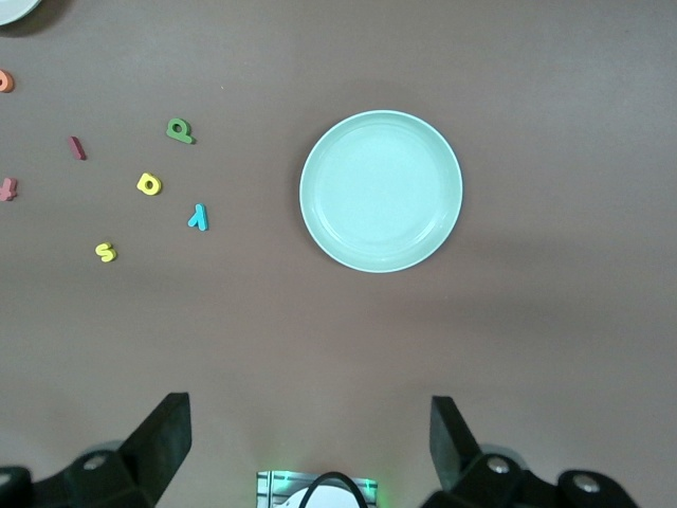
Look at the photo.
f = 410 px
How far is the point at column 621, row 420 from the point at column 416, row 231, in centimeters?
44.7
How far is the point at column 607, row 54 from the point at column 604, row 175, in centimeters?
14.0
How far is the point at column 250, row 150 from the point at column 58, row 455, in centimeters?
59.7
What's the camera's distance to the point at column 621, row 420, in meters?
0.621
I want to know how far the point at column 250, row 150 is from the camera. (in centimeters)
51.2
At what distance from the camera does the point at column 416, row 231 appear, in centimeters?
53.2
